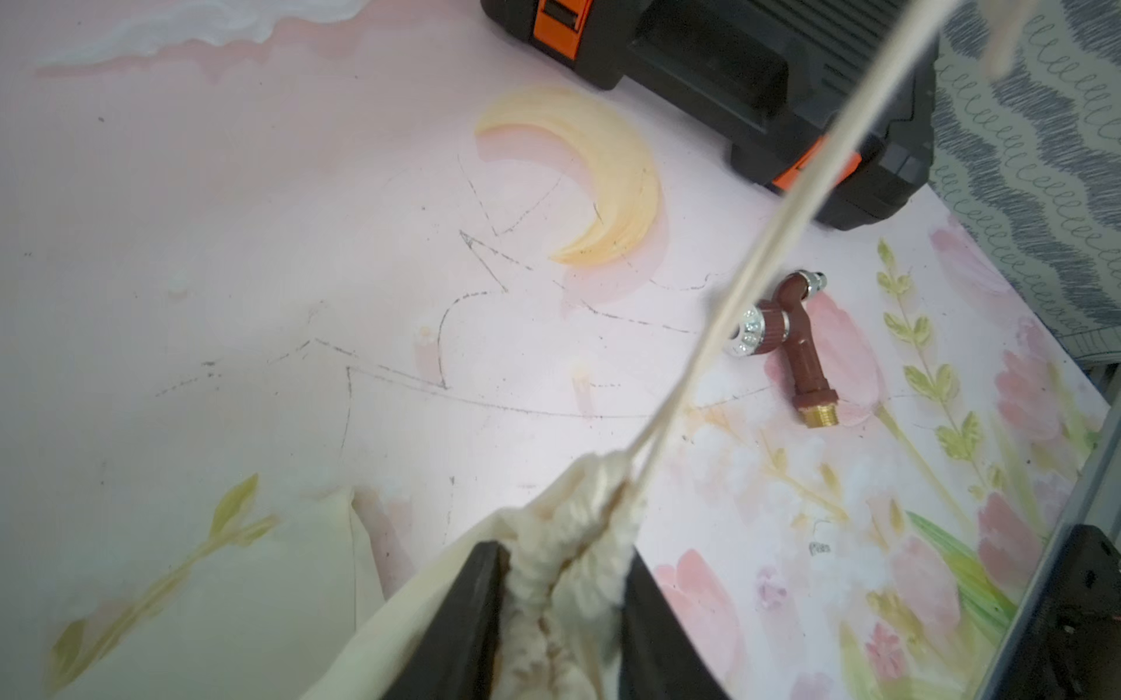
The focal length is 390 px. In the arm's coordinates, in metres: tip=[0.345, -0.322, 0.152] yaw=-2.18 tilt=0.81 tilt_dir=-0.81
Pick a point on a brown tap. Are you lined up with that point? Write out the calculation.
Brown tap: at (772, 326)
Where the gripper would land if lowered straight down: (553, 563)
Error right in the picture ~ 0.174 m
Error up in the picture ~ 0.109 m
Picture right, in the arm's axes = (cos(yaw), sin(yaw)) = (cos(-2.18), sin(-2.18)) = (-0.572, -0.820)
Picture up, in the arm's axes = (-sin(yaw), cos(yaw)) = (0.820, -0.572)
Move = error right * picture right + error up * picture up = 0.174 * (-0.572, -0.820) + 0.109 * (0.820, -0.572) = (-0.010, -0.205) m
Target = tip + move = (0.345, -0.322) + (-0.010, -0.205) = (0.335, -0.527) m
Distance to move = sqrt((-0.010)**2 + (-0.205)**2) = 0.205 m
Lined up (within 0.02 m)? 0.205 >= 0.02, so no
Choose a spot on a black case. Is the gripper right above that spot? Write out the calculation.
Black case: at (761, 66)
Where the gripper would land if lowered straight down: (553, 563)
Error right in the picture ~ 0.180 m
Error up in the picture ~ 0.298 m
Picture right, in the arm's axes = (cos(yaw), sin(yaw)) = (cos(-2.18), sin(-2.18)) = (-0.572, -0.820)
Picture up, in the arm's axes = (-sin(yaw), cos(yaw)) = (0.820, -0.572)
Move = error right * picture right + error up * picture up = 0.180 * (-0.572, -0.820) + 0.298 * (0.820, -0.572) = (0.141, -0.318) m
Target = tip + move = (0.345, -0.322) + (0.141, -0.318) = (0.486, -0.640) m
Distance to move = sqrt(0.141**2 + (-0.318)**2) = 0.348 m
Lined up (within 0.02 m)? 0.348 >= 0.02, so no
